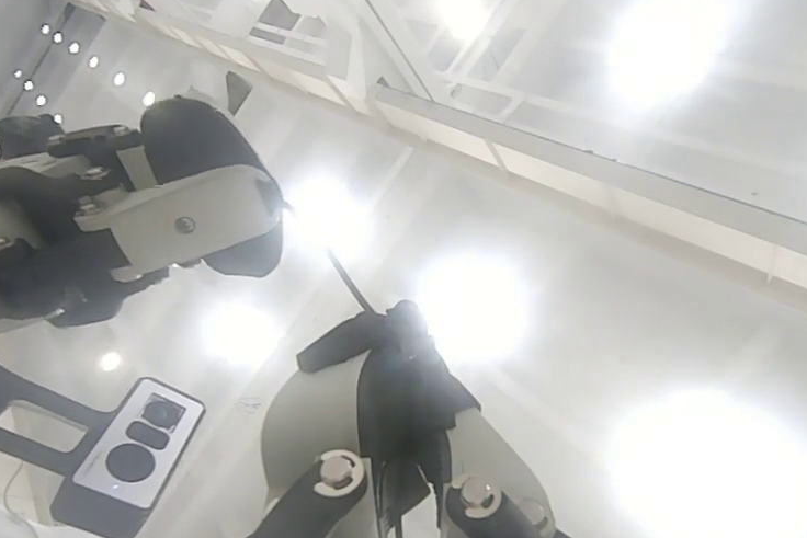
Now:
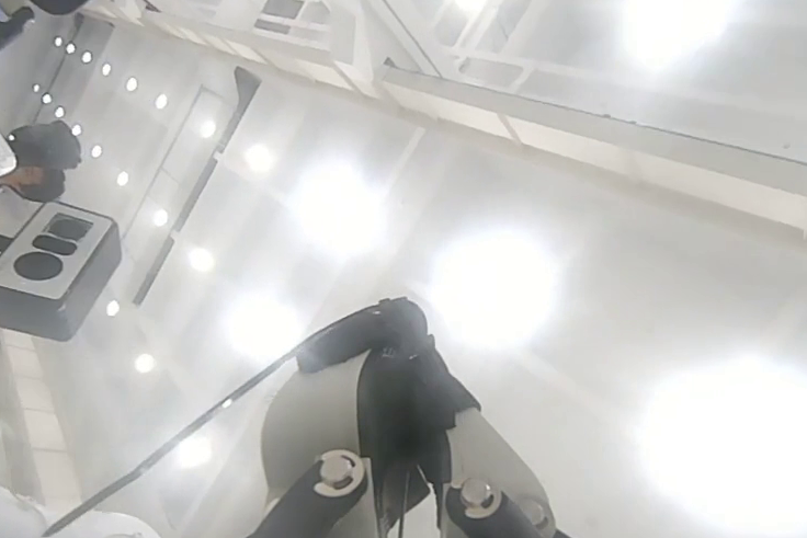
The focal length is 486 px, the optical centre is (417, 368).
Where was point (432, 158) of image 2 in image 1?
[419, 177]
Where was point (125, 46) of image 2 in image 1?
[115, 41]
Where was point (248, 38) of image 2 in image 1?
[242, 45]
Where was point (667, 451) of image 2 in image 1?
[632, 479]
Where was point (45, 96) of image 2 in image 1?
[27, 83]
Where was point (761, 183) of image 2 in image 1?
[731, 226]
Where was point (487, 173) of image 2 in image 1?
[472, 196]
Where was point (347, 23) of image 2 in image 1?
[342, 40]
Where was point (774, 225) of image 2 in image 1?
[742, 266]
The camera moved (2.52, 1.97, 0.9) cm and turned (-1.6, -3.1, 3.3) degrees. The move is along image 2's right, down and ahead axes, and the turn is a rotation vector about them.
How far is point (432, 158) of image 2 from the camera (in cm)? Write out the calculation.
Match in image 1: (419, 177)
Lens distortion: small
Without the rotation = (419, 177) rotated by (1.6, 3.1, -3.3) degrees = (434, 160)
Disparity in x = 434 - 432 = 2 px, too small to triangulate
Depth by eye ≈ 559.9 cm
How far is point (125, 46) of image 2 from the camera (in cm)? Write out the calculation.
Match in image 1: (115, 41)
Lens distortion: small
Without the rotation = (115, 41) rotated by (1.6, 3.1, -3.3) degrees = (127, 49)
Disparity in y = 49 - 46 = 3 px, too small to triangulate
Depth by eye ≈ 686.5 cm
